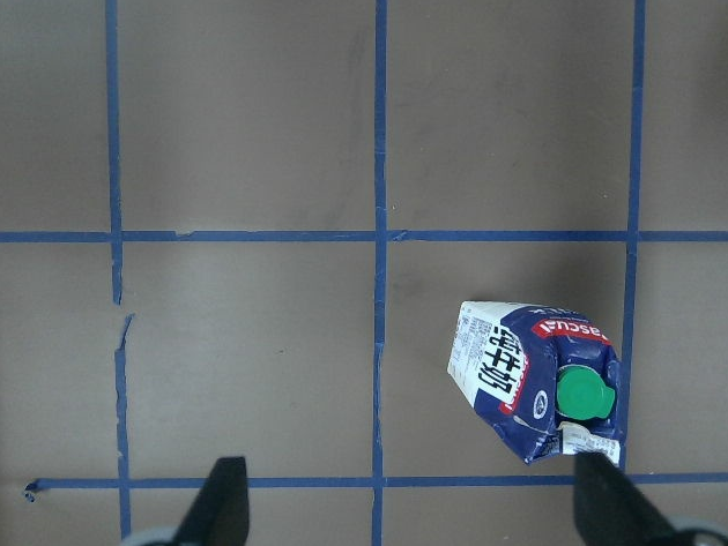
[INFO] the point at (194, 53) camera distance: 0.482m.
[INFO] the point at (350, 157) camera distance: 0.491m.
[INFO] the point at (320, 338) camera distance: 0.507m.
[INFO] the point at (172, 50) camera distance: 0.481m.
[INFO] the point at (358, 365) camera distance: 0.509m.
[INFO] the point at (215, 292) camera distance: 0.502m.
